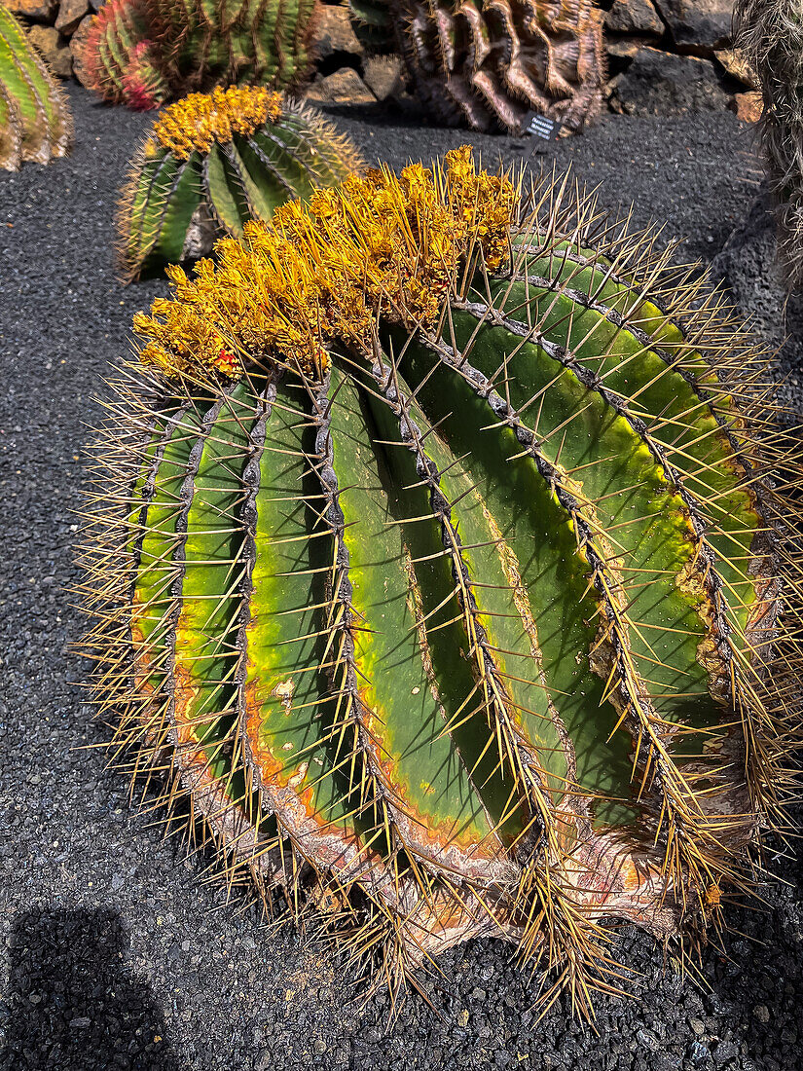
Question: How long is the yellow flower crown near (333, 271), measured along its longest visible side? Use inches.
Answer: 13

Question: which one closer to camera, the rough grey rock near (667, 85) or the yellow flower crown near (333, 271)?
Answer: yellow flower crown

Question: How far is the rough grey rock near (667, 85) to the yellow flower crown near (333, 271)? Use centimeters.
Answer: 159

